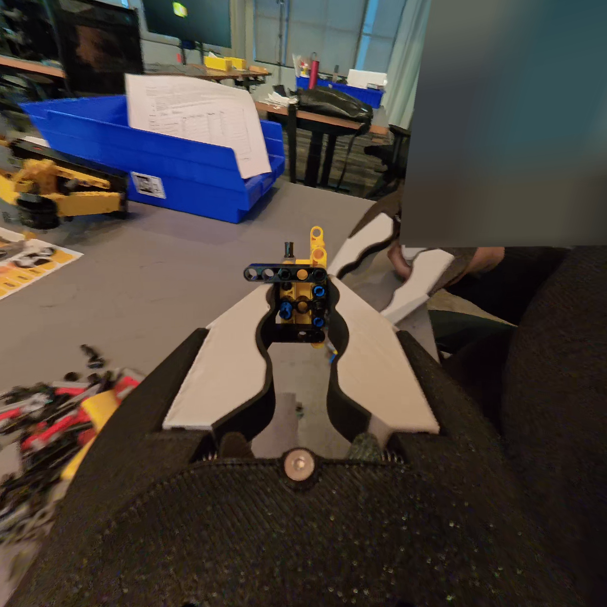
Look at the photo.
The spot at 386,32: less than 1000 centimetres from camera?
Yes.

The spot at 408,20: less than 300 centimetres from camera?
No.

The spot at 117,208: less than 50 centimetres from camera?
Yes.

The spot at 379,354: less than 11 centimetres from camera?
Yes.

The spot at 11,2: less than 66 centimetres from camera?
No.

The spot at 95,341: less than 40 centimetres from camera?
Yes.

